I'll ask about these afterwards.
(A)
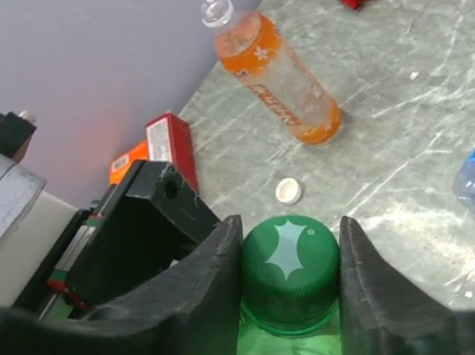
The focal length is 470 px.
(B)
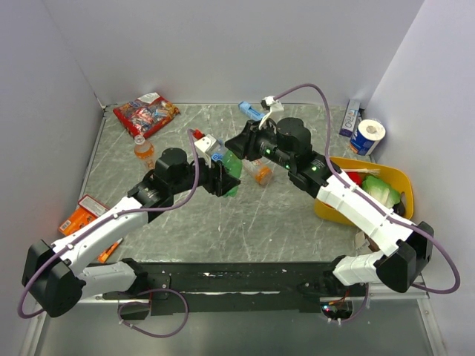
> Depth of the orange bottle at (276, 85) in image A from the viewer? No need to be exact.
47 cm.
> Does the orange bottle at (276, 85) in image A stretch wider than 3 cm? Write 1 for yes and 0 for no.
1
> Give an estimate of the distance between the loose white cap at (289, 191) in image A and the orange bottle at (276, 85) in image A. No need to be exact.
15 cm.
